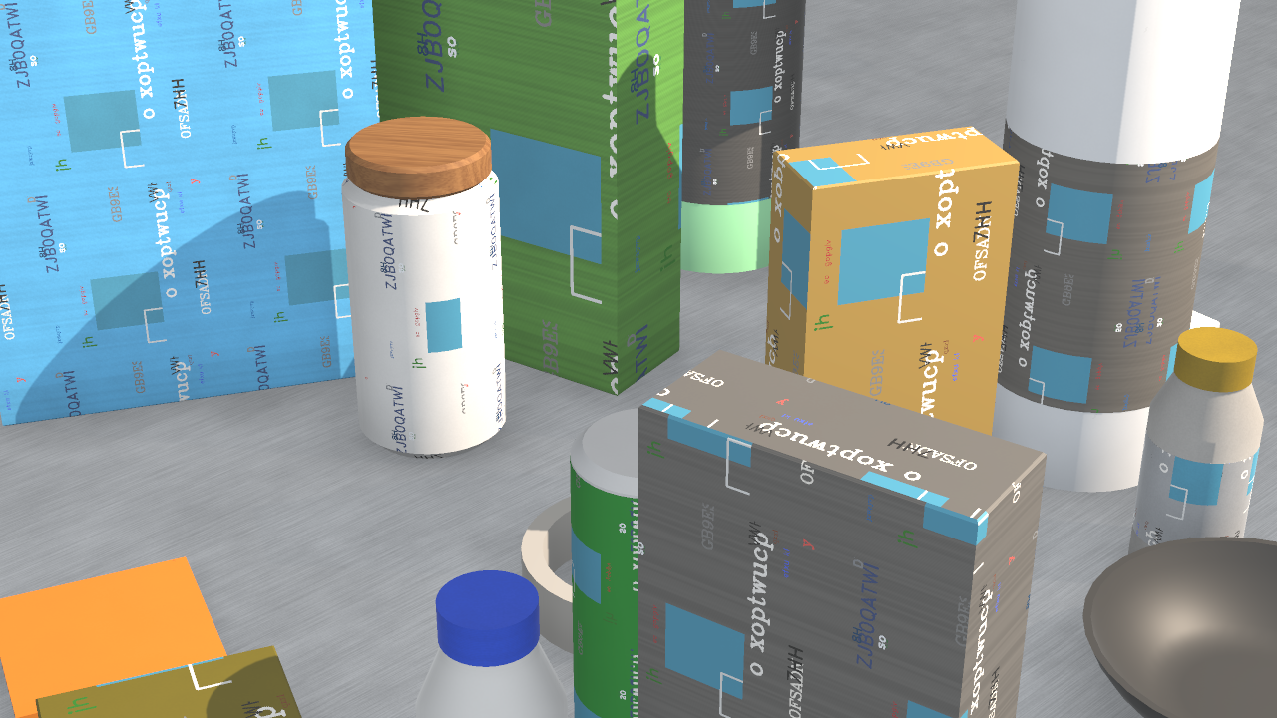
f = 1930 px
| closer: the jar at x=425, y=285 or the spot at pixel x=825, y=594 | spot at pixel x=825, y=594 |
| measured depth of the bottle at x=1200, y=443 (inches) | 29.5 |
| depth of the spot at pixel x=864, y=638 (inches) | 19.8 |
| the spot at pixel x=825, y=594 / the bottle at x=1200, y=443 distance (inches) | 11.8 |
